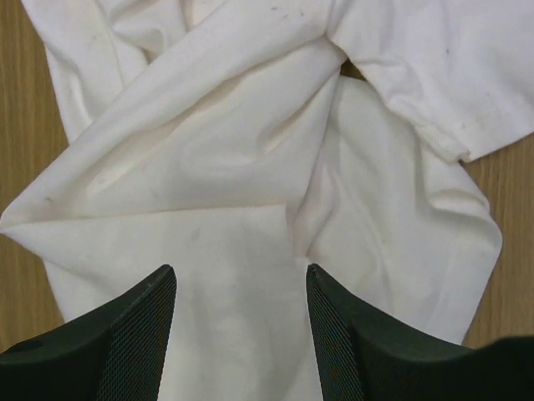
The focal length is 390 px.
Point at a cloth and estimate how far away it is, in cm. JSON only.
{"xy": [224, 159], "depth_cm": 20.3}
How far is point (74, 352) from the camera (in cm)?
7.1
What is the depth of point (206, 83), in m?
0.199
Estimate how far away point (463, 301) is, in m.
0.200
